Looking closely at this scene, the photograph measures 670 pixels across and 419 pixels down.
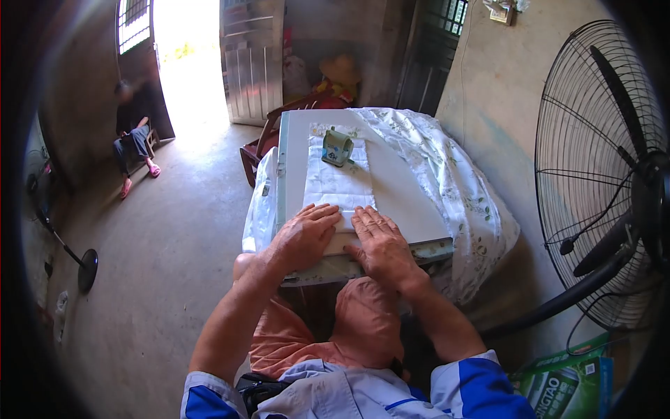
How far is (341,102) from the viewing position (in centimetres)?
176.7

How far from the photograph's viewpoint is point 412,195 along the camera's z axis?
0.499m

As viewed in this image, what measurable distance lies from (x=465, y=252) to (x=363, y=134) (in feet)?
1.456

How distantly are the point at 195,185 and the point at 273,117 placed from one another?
884 mm

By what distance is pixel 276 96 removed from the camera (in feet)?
4.755

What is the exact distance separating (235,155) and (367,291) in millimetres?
1456

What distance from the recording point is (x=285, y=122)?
2.175ft

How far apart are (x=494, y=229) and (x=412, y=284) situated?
0.287 m

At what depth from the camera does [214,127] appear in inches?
65.15

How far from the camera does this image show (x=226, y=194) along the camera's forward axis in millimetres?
1206

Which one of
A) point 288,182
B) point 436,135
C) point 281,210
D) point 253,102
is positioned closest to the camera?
point 281,210

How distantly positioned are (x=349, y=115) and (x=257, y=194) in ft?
1.378

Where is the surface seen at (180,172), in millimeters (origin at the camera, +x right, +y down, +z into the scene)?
(-1280, -302, 1224)

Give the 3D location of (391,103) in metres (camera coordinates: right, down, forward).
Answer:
(0.358, -0.941, 1.667)

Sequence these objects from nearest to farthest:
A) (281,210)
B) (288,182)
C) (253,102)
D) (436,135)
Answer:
1. (281,210)
2. (288,182)
3. (436,135)
4. (253,102)

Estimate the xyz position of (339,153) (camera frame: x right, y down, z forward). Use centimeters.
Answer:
(-2.4, -14.2, 49.9)

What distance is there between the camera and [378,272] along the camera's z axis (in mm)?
337

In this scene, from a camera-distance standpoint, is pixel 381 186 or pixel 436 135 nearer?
pixel 381 186

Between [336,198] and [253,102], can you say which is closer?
[336,198]

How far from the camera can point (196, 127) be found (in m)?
1.607

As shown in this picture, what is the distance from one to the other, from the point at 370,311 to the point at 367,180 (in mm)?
334

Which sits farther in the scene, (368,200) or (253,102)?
(253,102)

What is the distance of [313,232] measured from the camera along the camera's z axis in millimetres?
341
